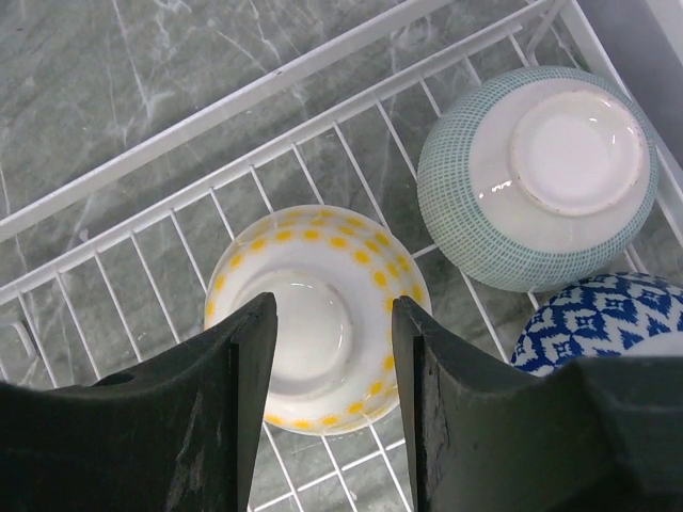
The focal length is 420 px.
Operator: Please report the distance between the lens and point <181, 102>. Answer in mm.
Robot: Roughly 288 millimeters.
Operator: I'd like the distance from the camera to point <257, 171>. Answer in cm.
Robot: Estimated at 28.1 centimeters.
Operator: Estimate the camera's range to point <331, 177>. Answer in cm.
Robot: That's 27.6 centimeters.
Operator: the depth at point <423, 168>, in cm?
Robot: 21.2 centimeters from the camera.
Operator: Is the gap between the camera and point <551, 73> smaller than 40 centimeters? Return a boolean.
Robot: true
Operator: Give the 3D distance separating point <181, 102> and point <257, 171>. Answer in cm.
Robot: Straight line: 7.4 centimeters.
